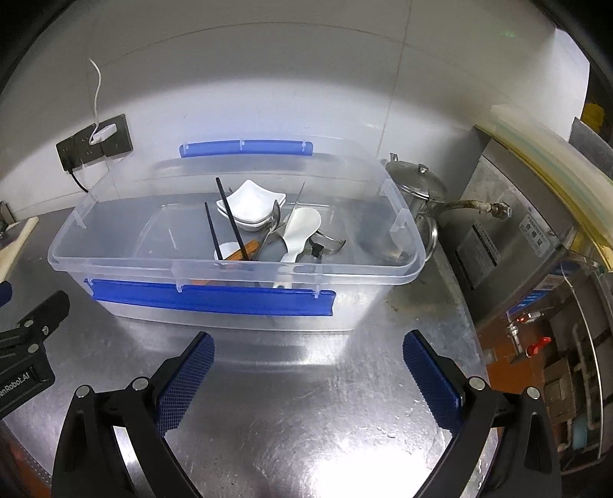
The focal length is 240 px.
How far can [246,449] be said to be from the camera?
174 millimetres

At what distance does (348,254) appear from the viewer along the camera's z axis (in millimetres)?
336

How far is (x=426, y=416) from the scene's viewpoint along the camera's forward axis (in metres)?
0.206

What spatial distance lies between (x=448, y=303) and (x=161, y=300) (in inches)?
14.22

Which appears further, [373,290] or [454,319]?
[454,319]

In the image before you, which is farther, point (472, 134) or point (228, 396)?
point (472, 134)

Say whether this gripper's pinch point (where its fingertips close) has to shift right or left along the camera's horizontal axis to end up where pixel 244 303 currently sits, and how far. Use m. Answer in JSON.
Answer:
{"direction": "left", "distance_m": 0.050}

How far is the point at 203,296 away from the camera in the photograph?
172 millimetres

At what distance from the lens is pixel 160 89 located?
235 millimetres

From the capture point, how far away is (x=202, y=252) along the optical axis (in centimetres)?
31.1

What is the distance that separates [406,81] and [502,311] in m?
0.379

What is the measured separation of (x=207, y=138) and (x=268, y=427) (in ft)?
1.334

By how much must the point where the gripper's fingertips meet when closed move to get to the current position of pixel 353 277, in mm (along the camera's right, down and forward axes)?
(32, -27, 34)

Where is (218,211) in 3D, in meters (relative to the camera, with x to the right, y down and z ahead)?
(-0.139, -0.084, 0.354)

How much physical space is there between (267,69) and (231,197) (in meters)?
0.207

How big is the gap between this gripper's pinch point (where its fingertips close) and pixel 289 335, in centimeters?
13.7

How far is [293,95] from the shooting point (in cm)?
27.7

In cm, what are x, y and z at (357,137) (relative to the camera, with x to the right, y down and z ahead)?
(8.2, -20.1, 33.2)

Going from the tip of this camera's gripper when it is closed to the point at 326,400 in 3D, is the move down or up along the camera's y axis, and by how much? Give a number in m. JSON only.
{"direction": "down", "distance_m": 0.107}

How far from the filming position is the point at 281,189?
1.336 ft

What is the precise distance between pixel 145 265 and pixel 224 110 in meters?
0.273

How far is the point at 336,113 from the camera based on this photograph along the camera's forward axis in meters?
0.302

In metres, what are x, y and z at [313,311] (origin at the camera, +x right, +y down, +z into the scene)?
(0.007, 0.040, 0.194)

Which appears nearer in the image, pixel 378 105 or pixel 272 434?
pixel 272 434

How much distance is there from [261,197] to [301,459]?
34.9 centimetres
